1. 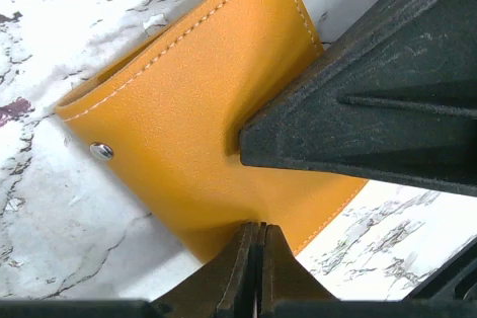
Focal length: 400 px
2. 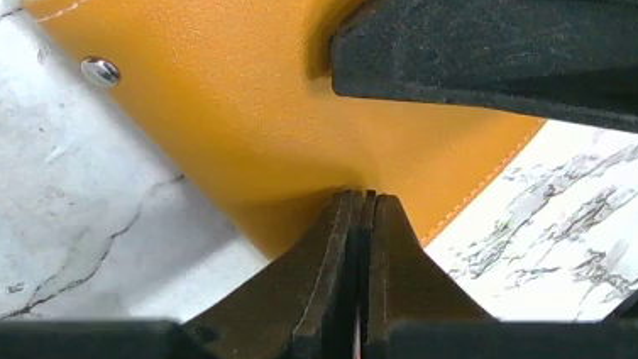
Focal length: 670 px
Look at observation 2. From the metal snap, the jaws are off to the right as seen in the photo.
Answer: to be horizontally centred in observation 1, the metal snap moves right.
